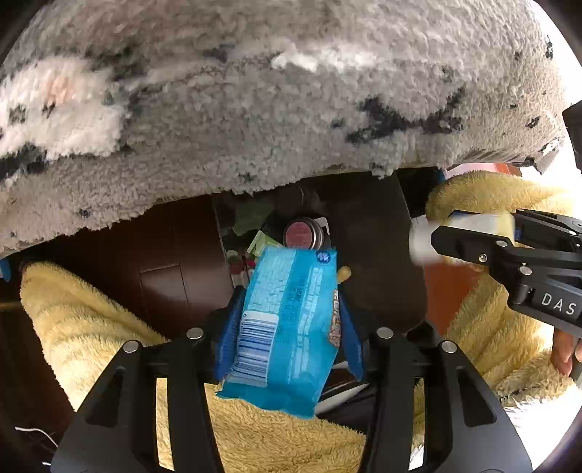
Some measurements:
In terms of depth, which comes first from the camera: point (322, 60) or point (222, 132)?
point (322, 60)

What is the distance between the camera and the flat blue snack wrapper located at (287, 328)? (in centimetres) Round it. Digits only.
9

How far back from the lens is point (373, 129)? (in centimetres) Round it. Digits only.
11

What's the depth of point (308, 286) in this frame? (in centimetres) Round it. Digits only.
10

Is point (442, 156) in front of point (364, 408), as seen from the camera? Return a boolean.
True

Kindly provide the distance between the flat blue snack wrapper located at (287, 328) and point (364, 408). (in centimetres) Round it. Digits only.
21

